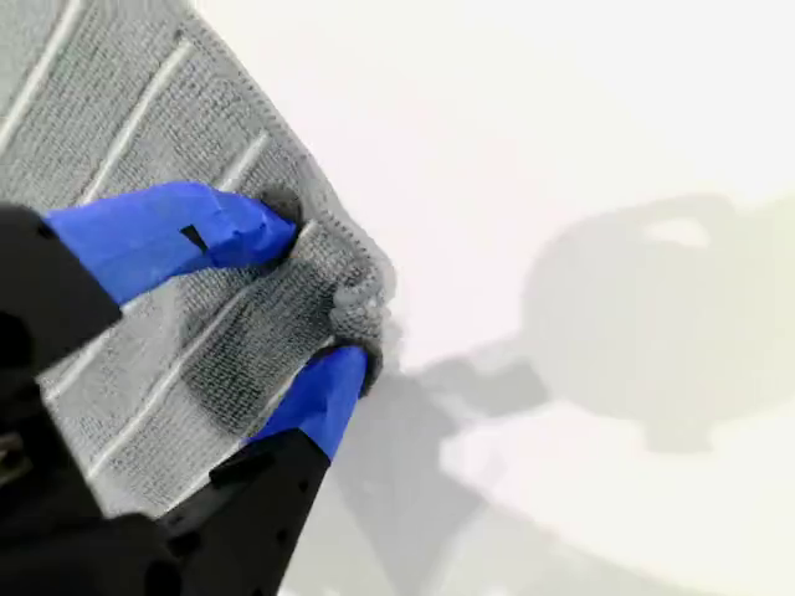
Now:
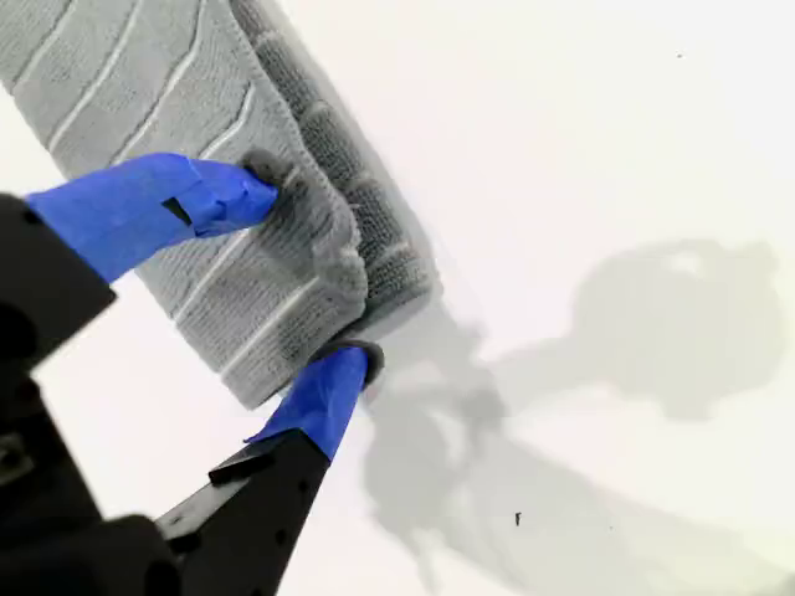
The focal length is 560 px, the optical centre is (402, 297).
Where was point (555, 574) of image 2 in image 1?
out of view
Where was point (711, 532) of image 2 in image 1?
out of view
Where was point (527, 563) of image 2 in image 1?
out of view
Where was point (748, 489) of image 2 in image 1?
out of view
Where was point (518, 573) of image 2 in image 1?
out of view
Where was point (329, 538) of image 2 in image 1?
out of view
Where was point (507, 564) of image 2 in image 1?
out of view
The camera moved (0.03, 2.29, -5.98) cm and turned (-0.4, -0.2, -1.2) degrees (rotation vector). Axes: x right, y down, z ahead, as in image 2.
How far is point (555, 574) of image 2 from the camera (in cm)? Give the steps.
Match in image 1: out of view, so can't triangulate
Estimated depth ≈ 17.4 cm
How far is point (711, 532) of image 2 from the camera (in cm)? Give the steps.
Match in image 1: out of view, so can't triangulate
Estimated depth ≈ 15.5 cm
